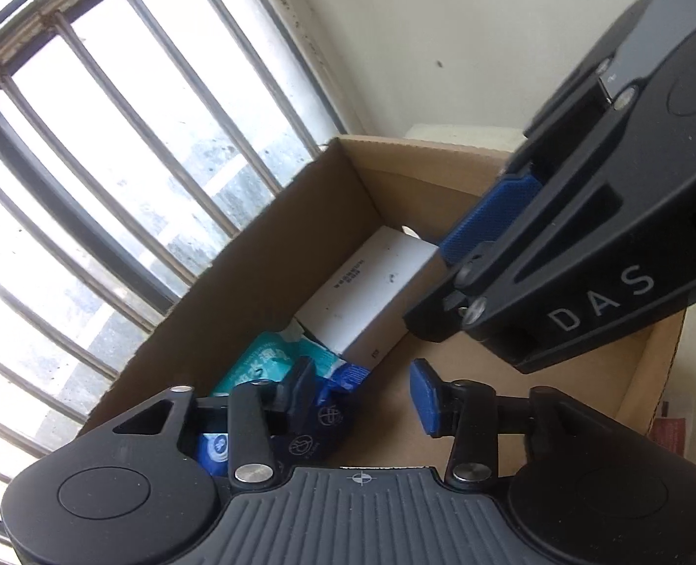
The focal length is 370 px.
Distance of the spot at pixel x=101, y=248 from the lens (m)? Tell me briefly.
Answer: The depth of the spot at pixel x=101, y=248 is 0.545 metres.
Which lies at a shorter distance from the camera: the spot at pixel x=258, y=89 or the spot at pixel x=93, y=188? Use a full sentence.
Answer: Of the two, the spot at pixel x=258, y=89 and the spot at pixel x=93, y=188, the one nearest the camera is the spot at pixel x=93, y=188.
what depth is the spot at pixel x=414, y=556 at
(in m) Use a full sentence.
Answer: The estimated depth of the spot at pixel x=414, y=556 from the camera is 0.044 metres.
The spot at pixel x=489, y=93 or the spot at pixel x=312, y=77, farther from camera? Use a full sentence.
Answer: Ranking the spot at pixel x=489, y=93 and the spot at pixel x=312, y=77 by depth, the farther comes out as the spot at pixel x=312, y=77.
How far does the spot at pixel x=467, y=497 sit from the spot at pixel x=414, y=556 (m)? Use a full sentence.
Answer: The Euclidean distance from the spot at pixel x=414, y=556 to the spot at pixel x=467, y=497 measures 0.016 metres.
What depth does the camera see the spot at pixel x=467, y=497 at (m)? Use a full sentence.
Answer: The image puts the spot at pixel x=467, y=497 at a depth of 0.055 metres.
